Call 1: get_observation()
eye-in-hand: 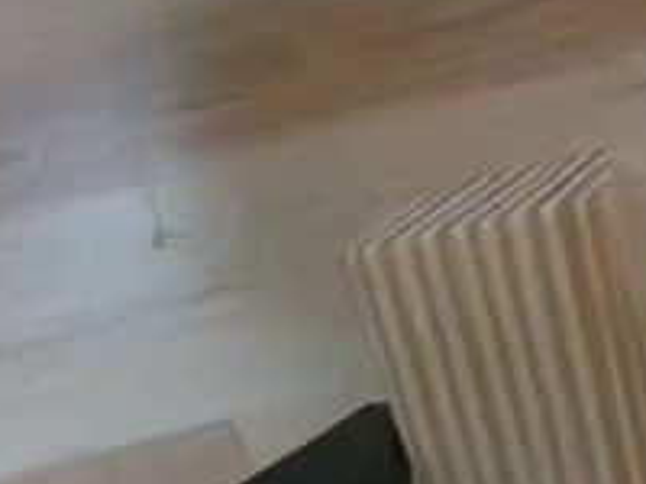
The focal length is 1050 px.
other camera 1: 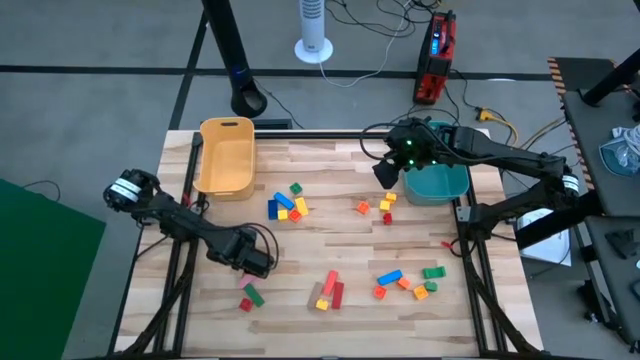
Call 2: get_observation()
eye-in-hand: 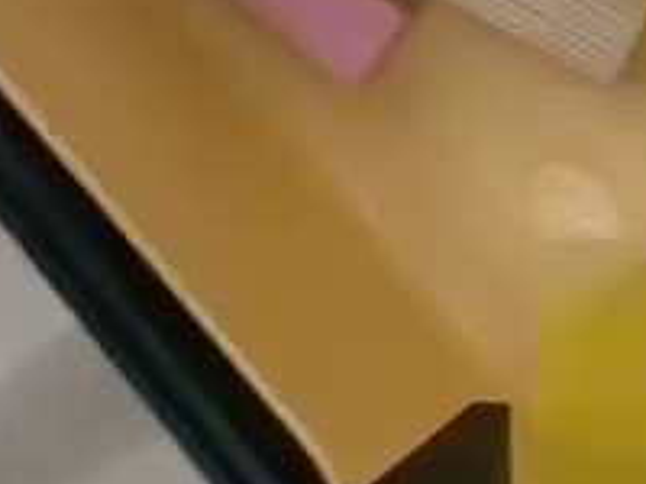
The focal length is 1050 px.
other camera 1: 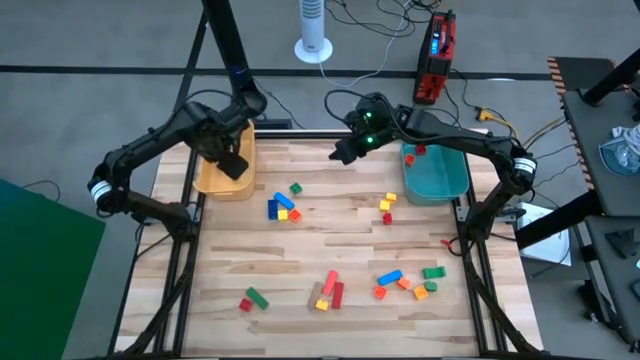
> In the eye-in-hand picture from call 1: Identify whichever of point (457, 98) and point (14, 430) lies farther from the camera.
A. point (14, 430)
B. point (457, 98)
A
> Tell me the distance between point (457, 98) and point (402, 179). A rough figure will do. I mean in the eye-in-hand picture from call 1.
9 millimeters
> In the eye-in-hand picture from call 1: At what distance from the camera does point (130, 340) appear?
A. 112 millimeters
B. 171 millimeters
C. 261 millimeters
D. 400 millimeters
A
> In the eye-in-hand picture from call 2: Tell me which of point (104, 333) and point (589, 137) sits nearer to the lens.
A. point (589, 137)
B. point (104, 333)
A
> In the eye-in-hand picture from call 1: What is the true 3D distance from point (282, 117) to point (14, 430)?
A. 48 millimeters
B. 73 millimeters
A
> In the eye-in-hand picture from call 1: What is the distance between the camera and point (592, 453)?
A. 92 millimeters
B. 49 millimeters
A
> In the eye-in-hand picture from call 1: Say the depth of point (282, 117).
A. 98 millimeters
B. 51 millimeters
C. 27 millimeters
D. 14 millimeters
A
